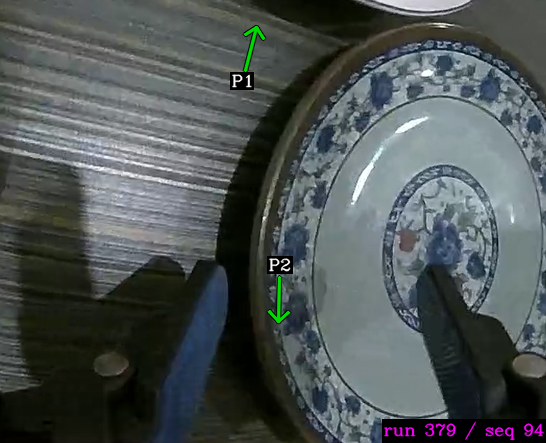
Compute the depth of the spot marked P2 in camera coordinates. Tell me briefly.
Roughly 5.8 inches.
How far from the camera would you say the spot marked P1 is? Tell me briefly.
Depth: 6.3 inches.
